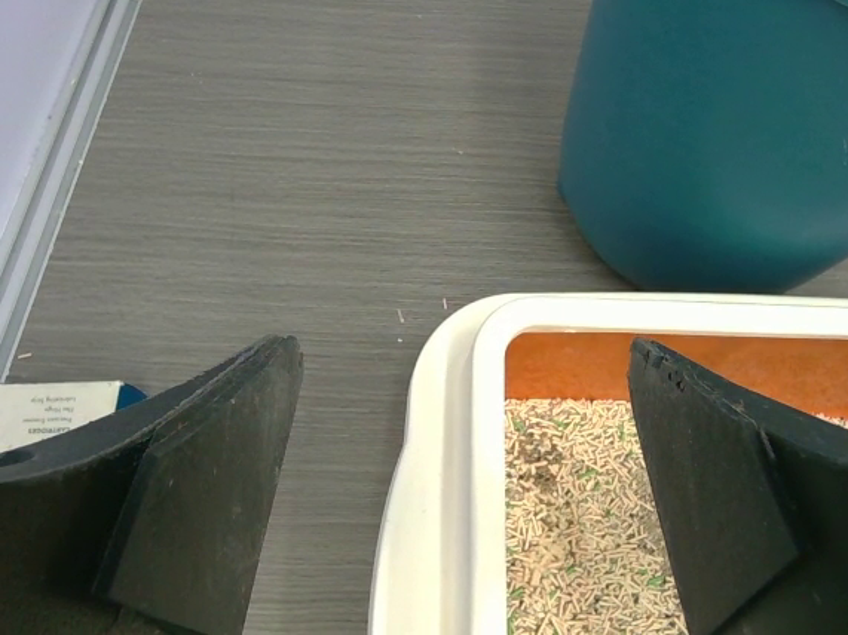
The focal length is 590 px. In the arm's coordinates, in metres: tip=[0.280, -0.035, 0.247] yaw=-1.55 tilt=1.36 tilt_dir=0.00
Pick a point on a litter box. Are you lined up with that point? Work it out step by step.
Litter box: at (461, 571)
Where the gripper would land if lowered straight down: (447, 437)
Offset right in the image ≈ 0.004 m
Offset up in the image ≈ -0.049 m
Image right, in the arm's axes = (cos(yaw), sin(yaw)) = (cos(-1.55), sin(-1.55)) = (0.021, -1.000)
Image up, in the arm's axes = (-sin(yaw), cos(yaw)) = (1.000, 0.021)
Move = offset right · image right + offset up · image up = 0.004 · (0.021, -1.000) + (-0.049) · (1.000, 0.021) = (-0.049, -0.005) m
Goal = tip + move = (0.280, -0.035) + (-0.049, -0.005) = (0.231, -0.040) m
Length of the move = √((-0.049)² + (-0.005)²) = 0.049 m
Lined up (within 0.02 m)? 0.049 ≥ 0.02, so no
